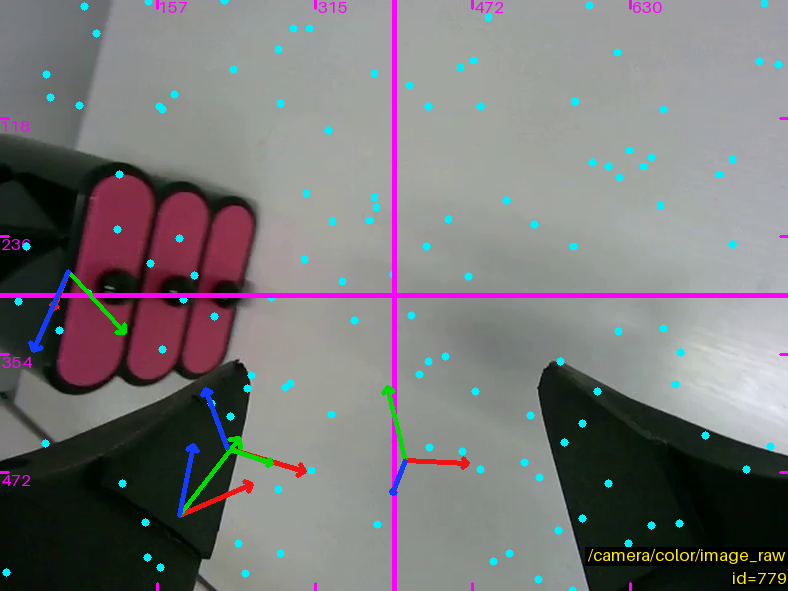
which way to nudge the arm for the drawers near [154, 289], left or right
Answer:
Left.
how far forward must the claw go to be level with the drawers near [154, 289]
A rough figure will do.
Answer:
20 centimeters.
